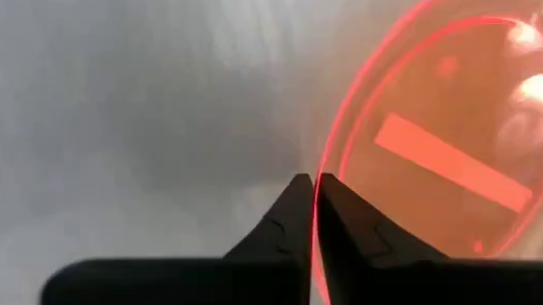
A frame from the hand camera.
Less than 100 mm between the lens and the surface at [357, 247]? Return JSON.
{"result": true}
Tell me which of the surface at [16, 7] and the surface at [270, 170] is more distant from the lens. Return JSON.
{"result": "surface at [270, 170]"}
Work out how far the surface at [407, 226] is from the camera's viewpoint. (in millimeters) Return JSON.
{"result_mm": 140}
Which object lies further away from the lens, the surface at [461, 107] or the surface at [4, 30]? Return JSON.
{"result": "surface at [461, 107]"}
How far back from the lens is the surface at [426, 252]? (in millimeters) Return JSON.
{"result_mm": 61}
